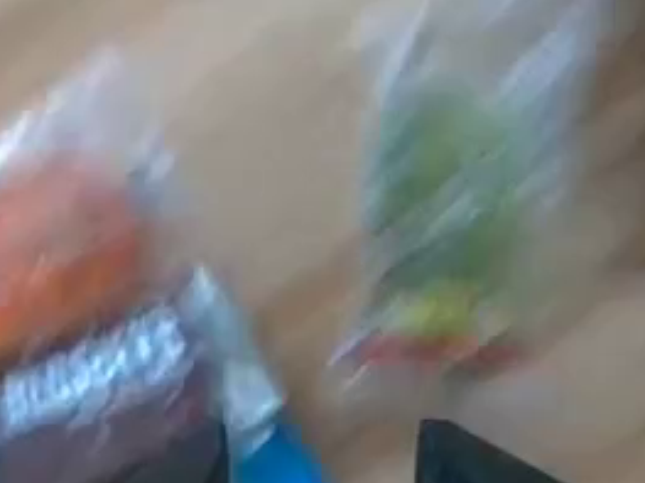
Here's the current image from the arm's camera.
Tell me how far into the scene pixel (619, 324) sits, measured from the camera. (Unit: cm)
14.3 centimetres
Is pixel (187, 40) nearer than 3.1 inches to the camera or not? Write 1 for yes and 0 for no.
0
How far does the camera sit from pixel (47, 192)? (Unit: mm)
135 millimetres
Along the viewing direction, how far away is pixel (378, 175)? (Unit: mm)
138 millimetres
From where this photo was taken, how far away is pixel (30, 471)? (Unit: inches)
4.9 inches
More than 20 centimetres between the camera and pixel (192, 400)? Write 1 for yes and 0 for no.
0
